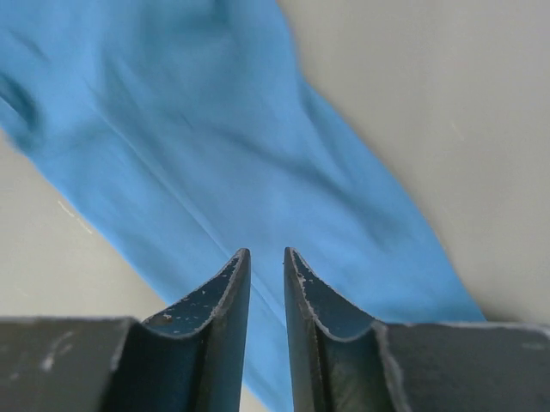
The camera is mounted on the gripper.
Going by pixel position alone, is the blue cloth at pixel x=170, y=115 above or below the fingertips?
Above.
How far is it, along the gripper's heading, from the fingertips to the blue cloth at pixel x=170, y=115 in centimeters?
14.4 centimetres.
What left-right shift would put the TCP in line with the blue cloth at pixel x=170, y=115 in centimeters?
Left: 7.7 centimetres.
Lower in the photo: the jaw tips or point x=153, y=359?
Point x=153, y=359.
